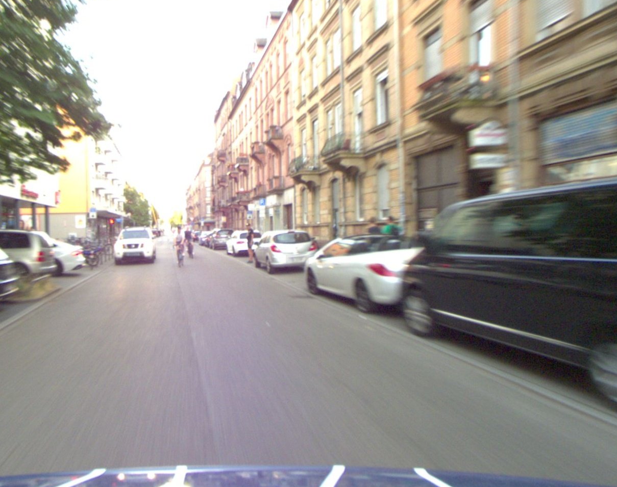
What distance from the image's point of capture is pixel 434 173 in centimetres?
1636

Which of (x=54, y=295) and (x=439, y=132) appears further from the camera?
(x=439, y=132)

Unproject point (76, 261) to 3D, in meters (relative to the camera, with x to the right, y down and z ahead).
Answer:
(-8.08, 0.64, 14.76)

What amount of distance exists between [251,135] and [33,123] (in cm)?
3767

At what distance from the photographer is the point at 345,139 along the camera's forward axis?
2254 centimetres

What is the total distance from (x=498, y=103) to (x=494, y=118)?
351 mm

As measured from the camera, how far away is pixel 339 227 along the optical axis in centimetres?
2346

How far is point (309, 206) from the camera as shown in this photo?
27985mm

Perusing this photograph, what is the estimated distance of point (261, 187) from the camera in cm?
3854

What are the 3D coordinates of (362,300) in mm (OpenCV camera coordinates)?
(827, 1036, 9067)

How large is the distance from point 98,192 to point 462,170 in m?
44.0

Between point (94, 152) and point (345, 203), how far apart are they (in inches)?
1320

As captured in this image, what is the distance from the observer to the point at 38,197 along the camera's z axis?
24.8 metres

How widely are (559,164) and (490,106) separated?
2176 millimetres

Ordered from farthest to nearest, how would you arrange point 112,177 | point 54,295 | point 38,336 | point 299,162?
point 112,177
point 299,162
point 54,295
point 38,336

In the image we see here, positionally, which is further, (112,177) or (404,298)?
(112,177)

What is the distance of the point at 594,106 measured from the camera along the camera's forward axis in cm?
1082

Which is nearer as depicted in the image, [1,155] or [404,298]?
[404,298]

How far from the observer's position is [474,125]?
42.5 ft

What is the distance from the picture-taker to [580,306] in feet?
15.2

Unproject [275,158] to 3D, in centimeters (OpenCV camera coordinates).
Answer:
(-294, -663, 3654)

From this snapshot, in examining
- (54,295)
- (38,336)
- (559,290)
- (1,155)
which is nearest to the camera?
(559,290)

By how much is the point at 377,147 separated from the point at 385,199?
6.60ft
